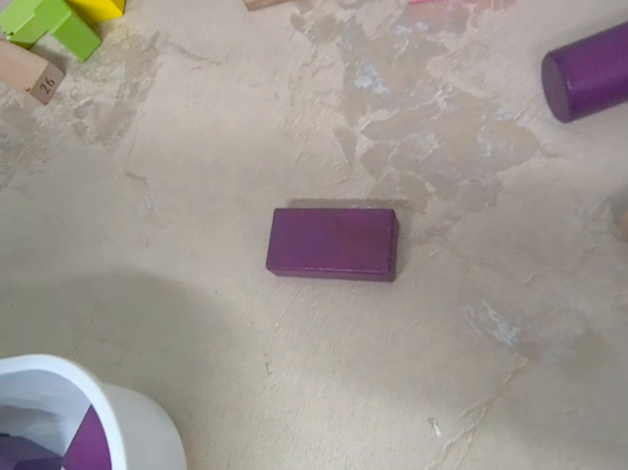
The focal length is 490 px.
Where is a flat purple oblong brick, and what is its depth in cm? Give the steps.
Position in the image: (333, 243)
Edge pixels: (270, 240), (396, 245)
Size in the image = sqrt((396 - 270)**2 + (245 - 240)**2) = 126 px
Actual size ~ 6.0 cm
Depth = focal length * actual size / size in the image = 490 * 6.0 / 126 = 23.3 cm
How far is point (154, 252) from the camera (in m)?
0.273
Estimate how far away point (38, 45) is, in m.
0.356
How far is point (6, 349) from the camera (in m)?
0.285
